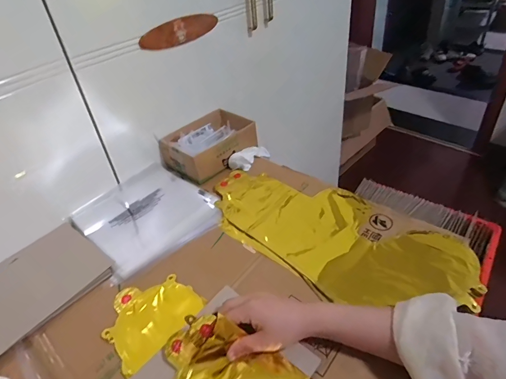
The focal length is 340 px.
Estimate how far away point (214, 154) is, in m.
0.731
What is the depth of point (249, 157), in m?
0.740
